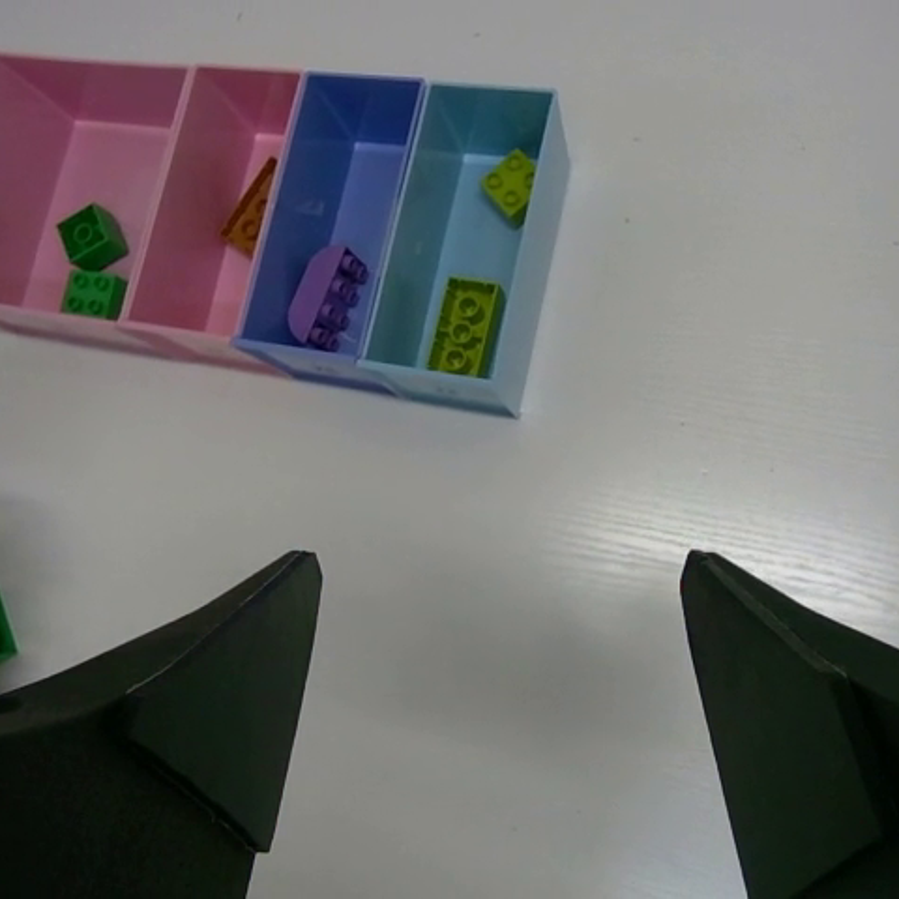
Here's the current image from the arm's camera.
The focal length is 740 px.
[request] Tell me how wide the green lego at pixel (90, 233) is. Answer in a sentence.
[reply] The green lego at pixel (90, 233) is roughly 3.9 centimetres across.
